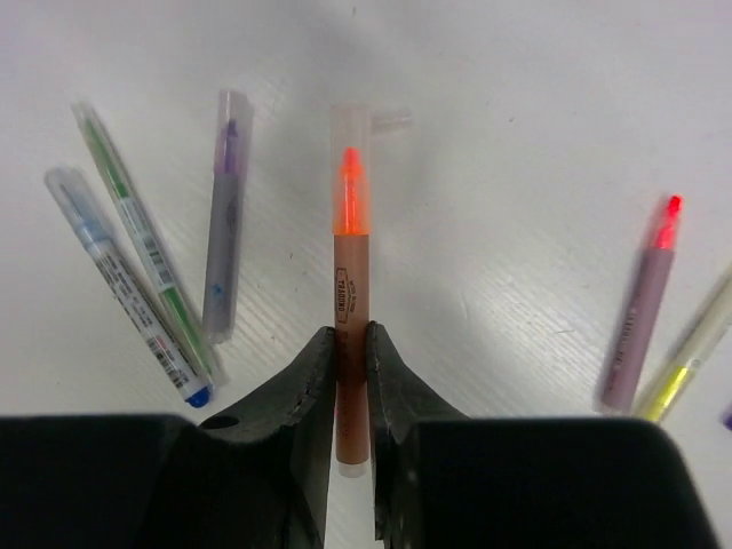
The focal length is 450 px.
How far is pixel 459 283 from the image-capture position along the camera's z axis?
0.211 meters

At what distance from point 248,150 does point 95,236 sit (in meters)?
0.085

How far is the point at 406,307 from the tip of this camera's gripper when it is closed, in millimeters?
68

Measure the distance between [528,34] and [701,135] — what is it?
91mm

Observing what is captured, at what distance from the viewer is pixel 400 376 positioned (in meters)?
0.098

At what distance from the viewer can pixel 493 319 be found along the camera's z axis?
0.211 metres

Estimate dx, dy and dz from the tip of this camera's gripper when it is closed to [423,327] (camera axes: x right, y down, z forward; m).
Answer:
(0.031, 0.004, 0.064)

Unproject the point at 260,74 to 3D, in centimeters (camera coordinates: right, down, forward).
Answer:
(-5.1, -9.7, 21.4)

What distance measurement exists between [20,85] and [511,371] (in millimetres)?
276

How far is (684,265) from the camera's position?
20.5 centimetres

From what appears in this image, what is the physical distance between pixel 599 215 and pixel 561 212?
0.018 metres

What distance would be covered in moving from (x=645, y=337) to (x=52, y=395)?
0.285 metres

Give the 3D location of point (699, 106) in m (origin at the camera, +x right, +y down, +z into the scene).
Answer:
(0.151, -0.078, 0.203)

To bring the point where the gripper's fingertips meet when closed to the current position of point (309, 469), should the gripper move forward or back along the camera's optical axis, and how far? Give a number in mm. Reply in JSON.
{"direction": "back", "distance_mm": 71}

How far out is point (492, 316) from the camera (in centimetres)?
21.1

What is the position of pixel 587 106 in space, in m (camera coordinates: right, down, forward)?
(0.101, -0.079, 0.206)

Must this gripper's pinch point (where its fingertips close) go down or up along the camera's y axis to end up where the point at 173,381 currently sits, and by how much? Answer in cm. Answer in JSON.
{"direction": "down", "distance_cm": 3.0}

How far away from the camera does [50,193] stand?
0.721 feet

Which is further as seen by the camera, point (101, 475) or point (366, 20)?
point (366, 20)

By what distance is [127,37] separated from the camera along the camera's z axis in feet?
0.713

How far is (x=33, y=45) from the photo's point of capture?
0.220m

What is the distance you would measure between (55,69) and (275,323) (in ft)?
0.543

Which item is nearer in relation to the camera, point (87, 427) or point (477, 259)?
point (87, 427)

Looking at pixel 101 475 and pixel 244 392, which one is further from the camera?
pixel 244 392

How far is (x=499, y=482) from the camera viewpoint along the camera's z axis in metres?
0.032
